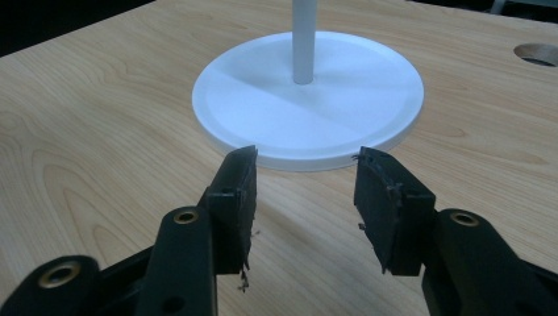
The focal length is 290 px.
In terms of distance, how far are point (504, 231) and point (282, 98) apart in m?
0.183

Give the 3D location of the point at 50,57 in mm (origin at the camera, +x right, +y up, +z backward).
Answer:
(-300, 132, -374)

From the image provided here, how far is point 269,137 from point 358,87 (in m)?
0.099

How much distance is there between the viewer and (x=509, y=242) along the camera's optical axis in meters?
0.159

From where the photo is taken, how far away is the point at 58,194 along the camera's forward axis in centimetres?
20.9

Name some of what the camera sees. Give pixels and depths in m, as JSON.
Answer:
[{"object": "thin pole", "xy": [303, 40], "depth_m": 0.236}]

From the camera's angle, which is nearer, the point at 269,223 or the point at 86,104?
the point at 269,223

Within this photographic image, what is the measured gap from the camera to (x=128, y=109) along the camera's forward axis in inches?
10.88

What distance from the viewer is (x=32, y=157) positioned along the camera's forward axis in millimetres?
239

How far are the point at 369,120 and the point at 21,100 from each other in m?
0.356

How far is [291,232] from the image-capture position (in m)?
0.173

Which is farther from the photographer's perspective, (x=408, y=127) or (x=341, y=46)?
(x=341, y=46)

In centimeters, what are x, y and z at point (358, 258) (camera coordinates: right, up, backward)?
(4.5, -5.6, -15.9)

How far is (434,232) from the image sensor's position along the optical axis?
71 mm

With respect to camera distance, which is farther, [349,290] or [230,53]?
[230,53]

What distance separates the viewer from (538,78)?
0.861 ft

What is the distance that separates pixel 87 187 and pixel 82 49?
272 millimetres

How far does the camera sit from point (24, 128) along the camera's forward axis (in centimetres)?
26.8
